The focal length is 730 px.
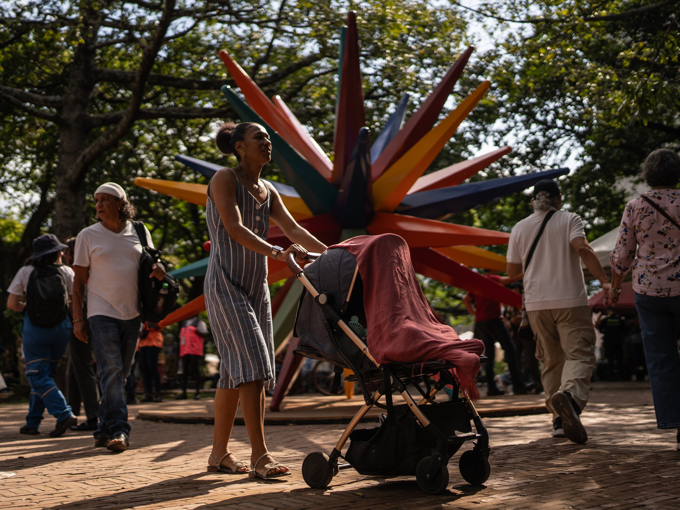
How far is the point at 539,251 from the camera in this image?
6.03 m

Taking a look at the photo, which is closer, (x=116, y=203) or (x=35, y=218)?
(x=116, y=203)

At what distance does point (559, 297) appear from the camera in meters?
5.84

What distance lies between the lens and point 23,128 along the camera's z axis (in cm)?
2024

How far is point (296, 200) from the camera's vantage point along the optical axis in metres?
8.61

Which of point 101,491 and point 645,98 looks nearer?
point 101,491

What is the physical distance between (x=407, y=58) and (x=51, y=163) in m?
13.2

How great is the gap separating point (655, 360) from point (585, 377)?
679 mm

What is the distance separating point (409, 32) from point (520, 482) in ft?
40.2

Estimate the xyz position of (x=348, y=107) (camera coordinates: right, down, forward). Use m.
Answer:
(0.10, -1.69, 8.37)

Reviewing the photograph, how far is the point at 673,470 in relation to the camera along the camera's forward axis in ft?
13.4

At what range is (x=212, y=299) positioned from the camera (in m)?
4.37

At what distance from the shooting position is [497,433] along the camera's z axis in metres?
6.22

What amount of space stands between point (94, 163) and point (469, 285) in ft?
51.3

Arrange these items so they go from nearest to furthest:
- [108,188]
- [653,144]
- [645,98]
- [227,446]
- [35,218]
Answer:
1. [227,446]
2. [108,188]
3. [645,98]
4. [653,144]
5. [35,218]

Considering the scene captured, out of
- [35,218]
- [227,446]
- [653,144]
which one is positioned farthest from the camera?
[35,218]

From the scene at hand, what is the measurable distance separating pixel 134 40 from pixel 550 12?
27.8 ft

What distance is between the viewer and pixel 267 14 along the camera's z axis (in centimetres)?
1476

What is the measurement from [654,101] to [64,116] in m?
11.8

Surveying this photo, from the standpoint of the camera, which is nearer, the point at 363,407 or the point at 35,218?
the point at 363,407

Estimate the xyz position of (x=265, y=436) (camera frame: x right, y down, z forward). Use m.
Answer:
(-0.66, 1.61, 6.50)

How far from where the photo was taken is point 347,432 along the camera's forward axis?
382 centimetres

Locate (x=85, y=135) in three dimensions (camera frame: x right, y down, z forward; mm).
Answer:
(-5403, -2528, 15537)
